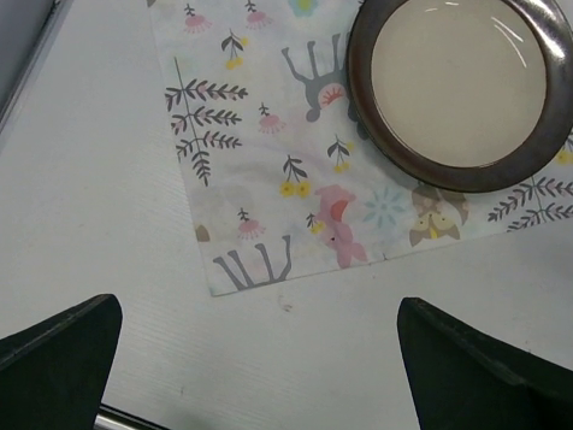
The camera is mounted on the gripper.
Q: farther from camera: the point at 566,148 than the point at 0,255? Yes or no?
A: Yes
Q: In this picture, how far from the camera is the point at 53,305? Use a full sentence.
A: The depth of the point at 53,305 is 0.40 meters.
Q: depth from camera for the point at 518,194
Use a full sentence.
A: The depth at the point at 518,194 is 0.46 meters.
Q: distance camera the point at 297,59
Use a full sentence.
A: Relative to the camera, the point at 297,59 sits at a depth of 0.45 meters.
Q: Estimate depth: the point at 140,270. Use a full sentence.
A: The camera is separated from the point at 140,270 by 0.41 meters.
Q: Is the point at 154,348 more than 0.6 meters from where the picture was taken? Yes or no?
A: No
